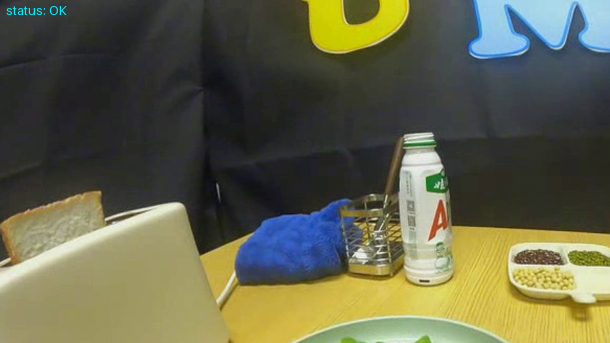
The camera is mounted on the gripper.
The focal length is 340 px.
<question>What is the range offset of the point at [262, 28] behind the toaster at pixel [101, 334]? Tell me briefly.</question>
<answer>Depth difference is 80.2 centimetres.</answer>
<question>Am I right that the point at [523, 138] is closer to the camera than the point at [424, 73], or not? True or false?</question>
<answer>true</answer>
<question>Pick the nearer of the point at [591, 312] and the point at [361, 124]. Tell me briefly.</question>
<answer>The point at [591, 312] is closest.</answer>
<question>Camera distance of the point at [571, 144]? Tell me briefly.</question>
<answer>That's 45.8 centimetres.</answer>
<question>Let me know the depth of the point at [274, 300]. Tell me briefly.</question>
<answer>Somewhere near 41.3 centimetres.</answer>
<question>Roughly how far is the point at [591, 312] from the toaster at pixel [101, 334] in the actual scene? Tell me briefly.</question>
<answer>Roughly 42.0 centimetres in a straight line.</answer>
